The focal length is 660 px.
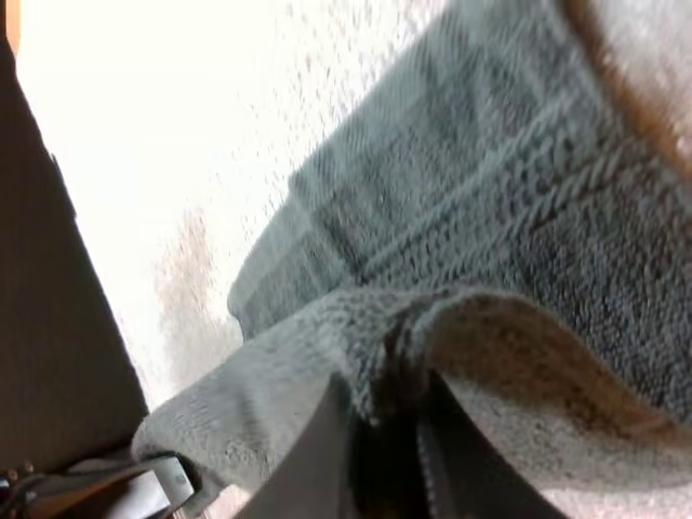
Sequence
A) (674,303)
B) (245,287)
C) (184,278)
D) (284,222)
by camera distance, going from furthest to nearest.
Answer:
(184,278), (245,287), (284,222), (674,303)

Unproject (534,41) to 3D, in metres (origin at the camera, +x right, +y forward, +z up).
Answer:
(0.048, 0.175, 0.060)

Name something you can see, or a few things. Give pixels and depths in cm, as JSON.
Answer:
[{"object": "towel", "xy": [518, 216], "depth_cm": 19.7}, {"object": "mat", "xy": [322, 222], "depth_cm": 29.2}]

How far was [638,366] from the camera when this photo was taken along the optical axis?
179mm

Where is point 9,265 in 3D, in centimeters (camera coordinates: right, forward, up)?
(-55.3, 106.6, 0.7)

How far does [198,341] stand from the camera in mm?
479

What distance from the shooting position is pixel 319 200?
0.288m

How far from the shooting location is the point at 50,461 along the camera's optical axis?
3.467 feet

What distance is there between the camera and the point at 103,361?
3.672 ft

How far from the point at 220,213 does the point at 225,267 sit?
0.116ft

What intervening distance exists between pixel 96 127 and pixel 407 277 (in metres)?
0.389

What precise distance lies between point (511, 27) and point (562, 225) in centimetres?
5.6

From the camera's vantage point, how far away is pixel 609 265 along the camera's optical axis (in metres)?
0.177

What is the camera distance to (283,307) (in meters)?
0.348

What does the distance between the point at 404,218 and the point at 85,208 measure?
1.643 feet

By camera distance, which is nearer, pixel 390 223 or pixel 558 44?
pixel 558 44

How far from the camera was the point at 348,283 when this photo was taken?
0.942ft

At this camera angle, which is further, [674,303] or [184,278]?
[184,278]
